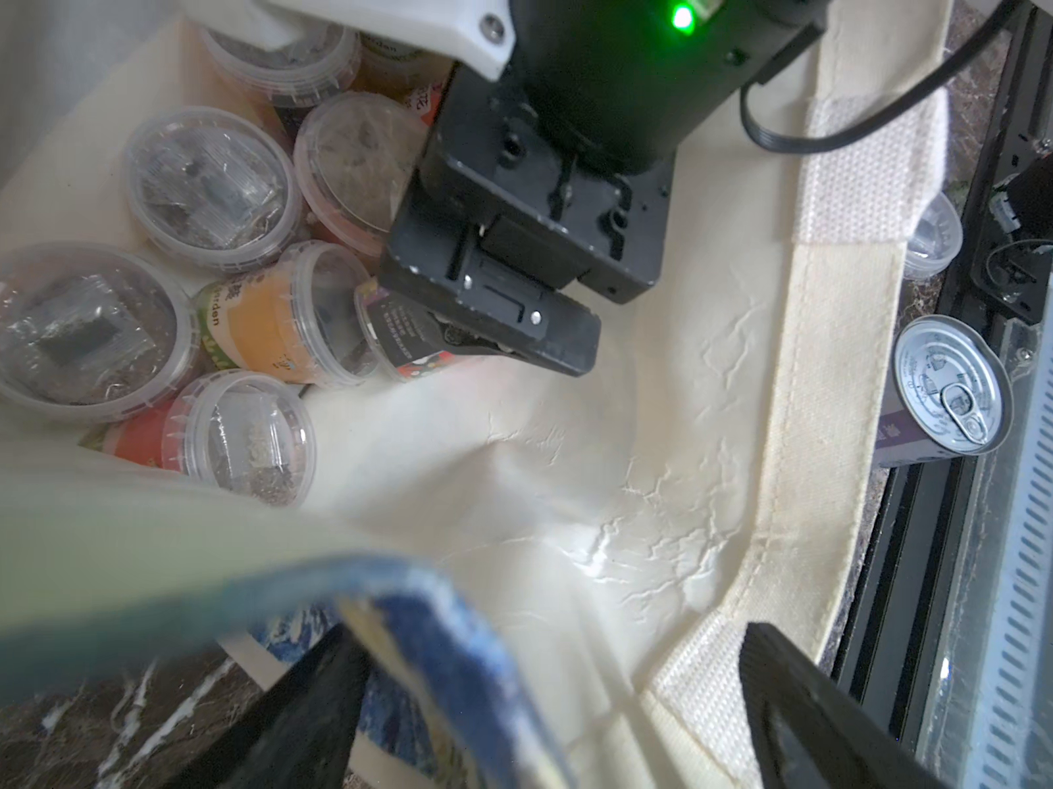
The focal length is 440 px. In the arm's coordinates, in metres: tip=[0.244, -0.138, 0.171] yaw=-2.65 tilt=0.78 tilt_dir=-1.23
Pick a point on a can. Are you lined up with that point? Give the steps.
Can: at (948, 387)
Spot straight below the gripper: (513, 578)
Gap right in the image: about 0.232 m
Gap up in the image: about 0.094 m
Image right, in the arm's axes = (cos(yaw), sin(yaw)) = (cos(-2.65), sin(-2.65)) = (-0.882, -0.472)
Image up, in the arm's axes = (-sin(yaw), cos(yaw)) = (0.472, -0.882)
Move = gap right * image right + gap up * image up = 0.232 * (-0.882, -0.472) + 0.094 * (0.472, -0.882) = (-0.160, -0.192) m
Target = tip + move = (0.244, -0.138) + (-0.160, -0.192) = (0.084, -0.330) m
Length of the move = sqrt((-0.160)^2 + (-0.192)^2) = 0.250 m
Lined up (within 0.02 m)? 0.250 >= 0.02, so no
